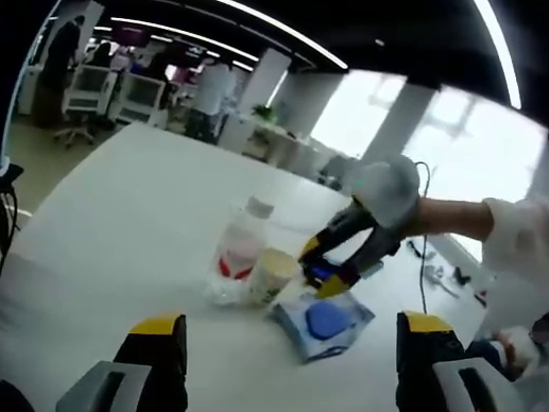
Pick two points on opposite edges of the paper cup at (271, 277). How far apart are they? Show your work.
Physical size ≈ 9.2 cm
Edges: (258, 303), (284, 253)
Apparent size = sqrt((284 - 258)^2 + (303 - 253)^2) = 56 px
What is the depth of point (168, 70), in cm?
235.7
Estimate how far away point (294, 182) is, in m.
1.121
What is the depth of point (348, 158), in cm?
287.4
